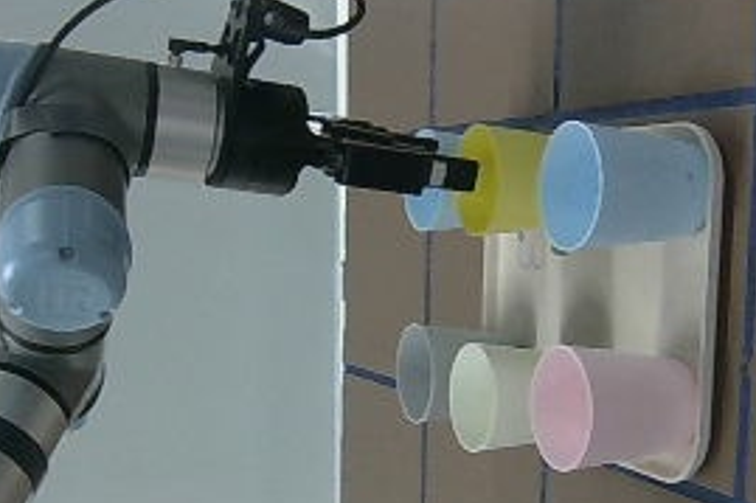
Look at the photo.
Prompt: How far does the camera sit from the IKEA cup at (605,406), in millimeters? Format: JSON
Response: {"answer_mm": 759}

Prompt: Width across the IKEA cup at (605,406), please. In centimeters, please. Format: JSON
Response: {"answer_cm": 6.4}

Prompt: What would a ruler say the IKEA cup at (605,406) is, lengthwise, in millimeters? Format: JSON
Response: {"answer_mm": 100}

